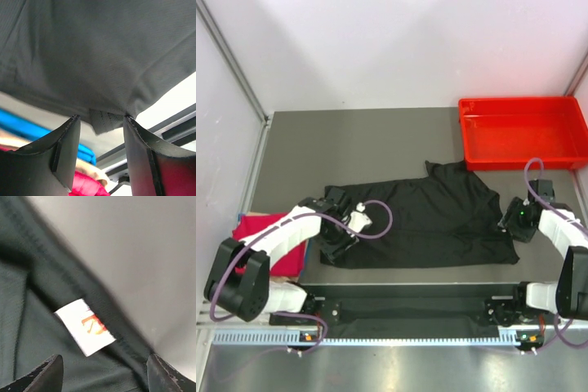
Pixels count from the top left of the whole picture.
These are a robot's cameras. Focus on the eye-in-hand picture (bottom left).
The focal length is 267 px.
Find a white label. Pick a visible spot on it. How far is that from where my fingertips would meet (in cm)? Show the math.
Where the fingertips would meet: at (105, 359), depth ≈ 14.9 cm
White label: at (86, 326), depth ≈ 14.6 cm
Forward = object depth - fingertip depth = 14.6 - 14.9 = -0.3 cm
Right of the fingertips ≈ -1.0 cm
Down from the fingertips ≈ -1.9 cm
Straight-line distance = √(forward² + right² + down²) = √((-0.3)² + (-1.0)² + (-1.9)²) = 2.2 cm
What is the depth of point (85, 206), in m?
0.12
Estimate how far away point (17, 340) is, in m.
0.16
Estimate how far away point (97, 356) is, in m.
0.15
